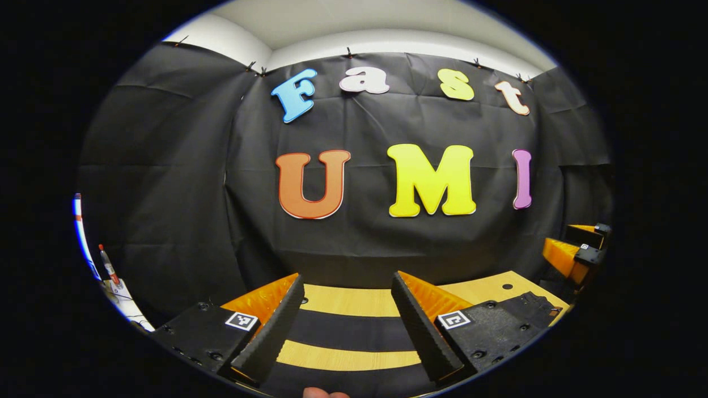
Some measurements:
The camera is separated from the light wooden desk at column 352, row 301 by 523 mm.
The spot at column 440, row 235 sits 644 mm from the camera.
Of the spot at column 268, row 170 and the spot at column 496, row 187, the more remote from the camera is the spot at column 268, row 170.
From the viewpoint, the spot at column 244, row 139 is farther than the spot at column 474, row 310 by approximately 699 mm.
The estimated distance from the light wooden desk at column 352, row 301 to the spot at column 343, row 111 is 837 mm.
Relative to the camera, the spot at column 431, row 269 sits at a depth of 659 mm.
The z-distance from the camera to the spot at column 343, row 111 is 696 mm.
